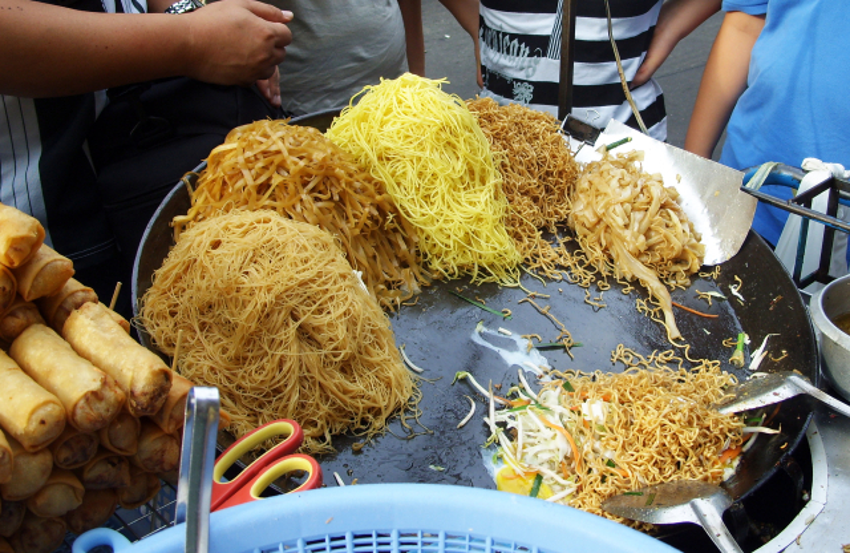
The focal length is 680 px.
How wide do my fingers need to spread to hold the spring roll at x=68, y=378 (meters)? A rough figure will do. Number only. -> 0.04
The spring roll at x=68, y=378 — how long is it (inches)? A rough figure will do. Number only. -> 4
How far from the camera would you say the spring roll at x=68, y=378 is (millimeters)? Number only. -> 568
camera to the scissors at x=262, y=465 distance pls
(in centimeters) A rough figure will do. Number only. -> 61
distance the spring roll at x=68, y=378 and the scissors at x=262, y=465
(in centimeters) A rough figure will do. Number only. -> 18
